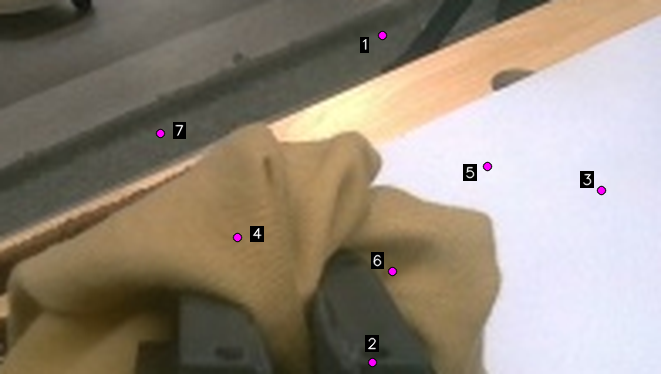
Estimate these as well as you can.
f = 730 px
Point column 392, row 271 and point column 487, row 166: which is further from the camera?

point column 487, row 166

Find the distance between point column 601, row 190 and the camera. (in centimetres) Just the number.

58.5

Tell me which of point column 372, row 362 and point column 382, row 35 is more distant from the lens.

point column 382, row 35

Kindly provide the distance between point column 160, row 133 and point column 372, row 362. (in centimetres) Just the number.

158.8

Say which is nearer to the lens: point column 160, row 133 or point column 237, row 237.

point column 237, row 237

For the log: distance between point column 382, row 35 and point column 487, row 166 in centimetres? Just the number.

133.3

